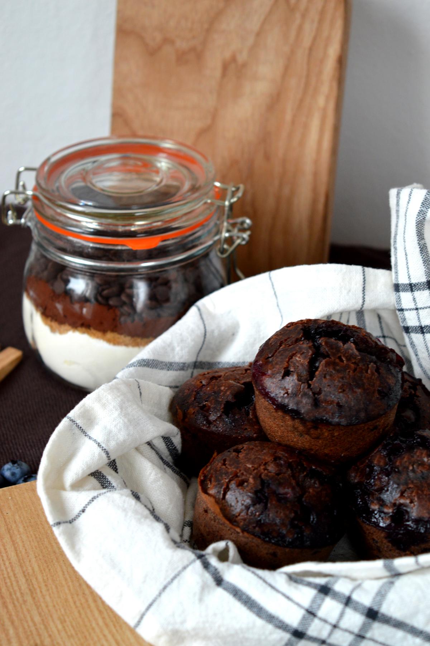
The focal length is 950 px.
### Do you know how wide the chocolate muffin at (326, 389) is (centimetres)? Digits only.
6.6

### The orange rubber gasket: how long (centimetres)? Digits only.
9.1

### depth from camera for the chocolate muffin at (326, 389)
Give it in centimetres. Digits only.
41.1

### Depth reading at the orange rubber gasket (centimetres)? Digits only.
50.6

### Please tell me the depth of the glass jar lid at (125, 179) as seen from the camera. Give it in centimetres. Digits only.
55.2

### How long is the glass jar lid at (125, 179) physically (centimetres)? Digits only.
10.3

